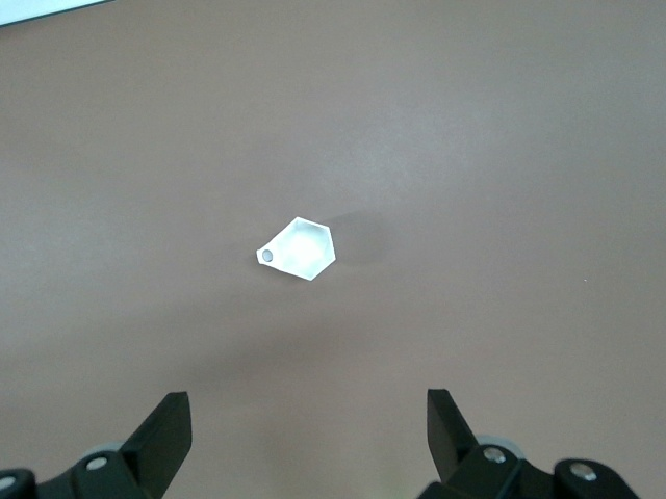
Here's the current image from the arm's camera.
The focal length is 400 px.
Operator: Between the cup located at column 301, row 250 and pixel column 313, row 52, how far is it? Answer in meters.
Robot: 0.305m.
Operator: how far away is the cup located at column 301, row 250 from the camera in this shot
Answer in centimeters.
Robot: 64.7cm.
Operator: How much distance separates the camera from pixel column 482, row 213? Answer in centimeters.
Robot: 63.1cm.
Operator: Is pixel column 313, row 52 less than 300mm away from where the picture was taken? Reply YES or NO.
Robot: NO.
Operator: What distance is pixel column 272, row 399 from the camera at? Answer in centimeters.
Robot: 67.8cm.
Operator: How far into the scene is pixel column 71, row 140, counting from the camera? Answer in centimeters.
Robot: 64.1cm.
